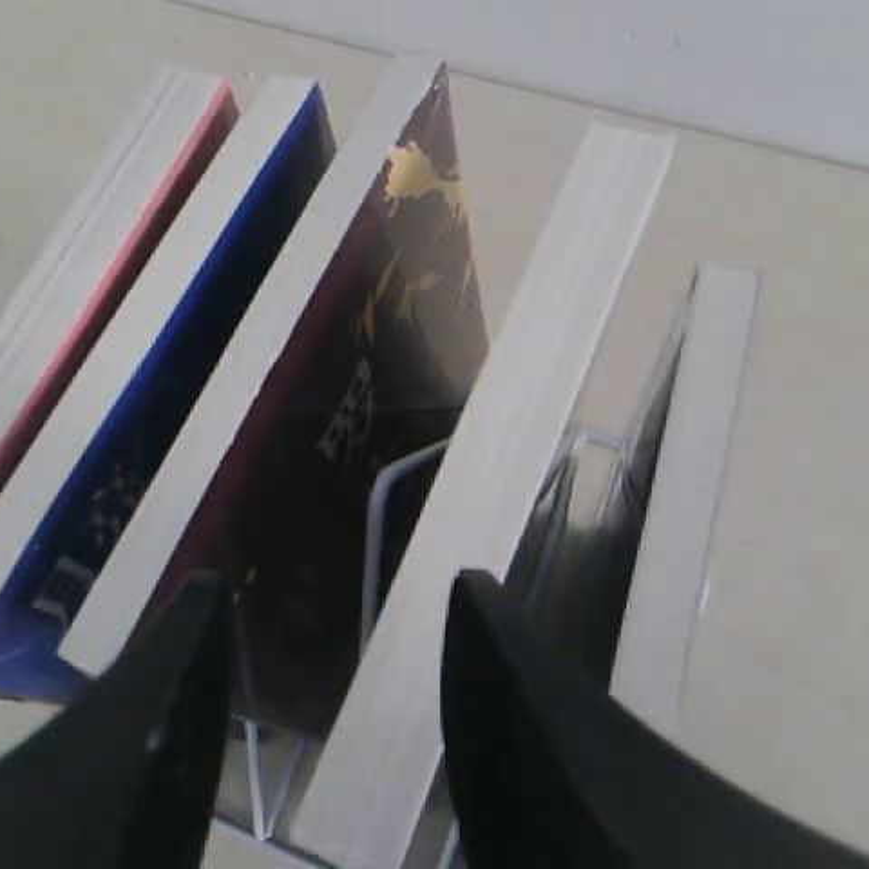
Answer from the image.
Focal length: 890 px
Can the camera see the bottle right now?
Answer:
nope
